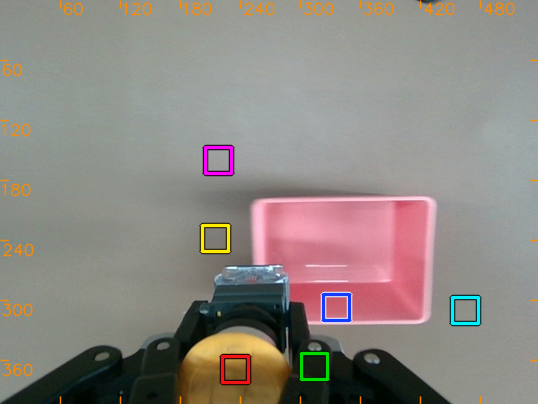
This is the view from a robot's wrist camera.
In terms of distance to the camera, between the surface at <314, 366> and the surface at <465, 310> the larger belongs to the surface at <465, 310>.
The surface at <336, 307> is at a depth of 30.4 cm.
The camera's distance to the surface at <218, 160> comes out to 33.0 cm.
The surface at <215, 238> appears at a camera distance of 34.1 cm.
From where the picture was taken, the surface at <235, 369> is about 10.8 cm away.
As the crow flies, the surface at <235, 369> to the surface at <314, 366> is 2.6 cm.
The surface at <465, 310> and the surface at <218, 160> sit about 30.6 cm from each other.
